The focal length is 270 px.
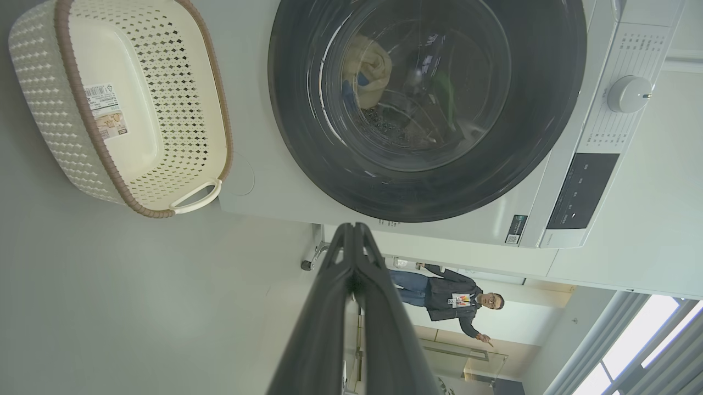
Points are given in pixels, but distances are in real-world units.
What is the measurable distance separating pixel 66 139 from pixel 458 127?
1.781ft

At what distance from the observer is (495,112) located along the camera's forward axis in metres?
0.436

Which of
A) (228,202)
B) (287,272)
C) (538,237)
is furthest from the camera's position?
(287,272)

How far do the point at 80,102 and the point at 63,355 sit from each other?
37.3cm

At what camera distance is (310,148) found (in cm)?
48.1

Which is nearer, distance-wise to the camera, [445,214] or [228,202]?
[445,214]

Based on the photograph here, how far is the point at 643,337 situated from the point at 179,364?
4124 mm

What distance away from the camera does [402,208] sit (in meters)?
0.493

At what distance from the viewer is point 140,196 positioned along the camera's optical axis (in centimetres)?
38.9

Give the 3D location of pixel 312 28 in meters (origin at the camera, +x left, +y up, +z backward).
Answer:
(0.062, 0.261, -0.419)

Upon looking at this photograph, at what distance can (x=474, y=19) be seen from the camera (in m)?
0.394

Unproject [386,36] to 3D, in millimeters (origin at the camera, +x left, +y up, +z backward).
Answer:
(-63, 278, -468)

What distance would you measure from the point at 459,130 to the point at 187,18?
0.468 meters

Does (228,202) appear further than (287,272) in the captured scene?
No

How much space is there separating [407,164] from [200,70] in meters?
0.393

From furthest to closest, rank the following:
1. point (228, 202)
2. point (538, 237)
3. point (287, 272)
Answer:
point (287, 272) > point (228, 202) > point (538, 237)

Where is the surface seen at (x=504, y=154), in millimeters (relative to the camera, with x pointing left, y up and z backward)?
(-254, 62, -437)

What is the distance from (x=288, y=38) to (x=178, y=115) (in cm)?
23.7

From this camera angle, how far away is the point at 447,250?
1328mm

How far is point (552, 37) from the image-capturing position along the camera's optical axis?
362 millimetres

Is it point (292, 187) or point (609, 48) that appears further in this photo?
point (292, 187)

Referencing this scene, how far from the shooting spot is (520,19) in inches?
14.44

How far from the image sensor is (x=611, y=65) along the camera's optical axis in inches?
14.16
